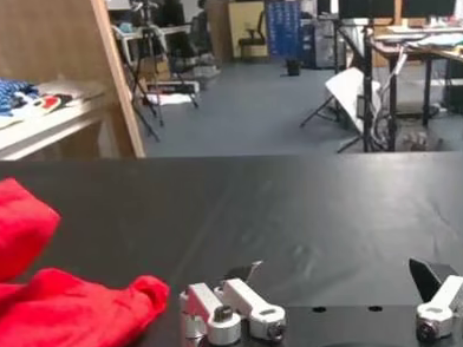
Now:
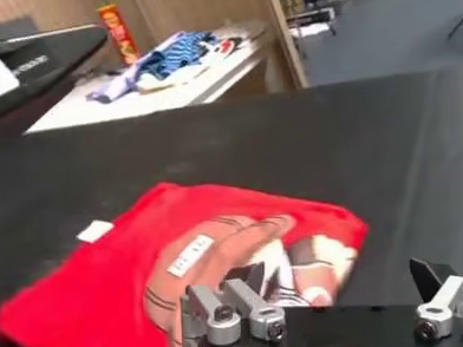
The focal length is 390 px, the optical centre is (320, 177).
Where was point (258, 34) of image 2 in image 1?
[93, 95]
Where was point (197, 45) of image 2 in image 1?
[11, 95]
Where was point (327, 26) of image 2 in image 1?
[190, 98]
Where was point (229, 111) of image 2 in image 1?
[25, 172]
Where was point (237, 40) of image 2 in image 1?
[66, 98]
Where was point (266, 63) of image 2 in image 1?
[99, 126]
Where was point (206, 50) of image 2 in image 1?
[22, 102]
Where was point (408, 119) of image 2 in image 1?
[207, 199]
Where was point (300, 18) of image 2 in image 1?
[161, 86]
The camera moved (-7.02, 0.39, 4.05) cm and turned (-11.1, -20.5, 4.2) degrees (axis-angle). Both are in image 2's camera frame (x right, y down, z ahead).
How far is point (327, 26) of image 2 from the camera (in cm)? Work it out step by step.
Same point in image 1: (190, 98)
Lens distortion: small
With the camera's turn undone = (190, 98) rotated by (11.1, 20.5, -4.2) degrees = (323, 26)
Disparity in x = 323 - 327 = -4 px, too small to triangulate
Estimated depth ~ 459.4 cm
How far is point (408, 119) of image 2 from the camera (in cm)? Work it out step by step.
Same point in image 1: (207, 199)
Lens distortion: small
With the camera's turn undone = (207, 199) rotated by (11.1, 20.5, -4.2) degrees = (349, 126)
Disparity in x = 349 - 408 = -59 px
Pixels from centre = 349 - 320 = 29 px
Depth = (focal length * move right - pixels from centre * move ahead) / disparity = (390 * (-7.02) - 29 * 4.05) / (-59) = (-2737.8 - 117.45) / (-59) = -2855.25 / (-59) = 48.4 cm
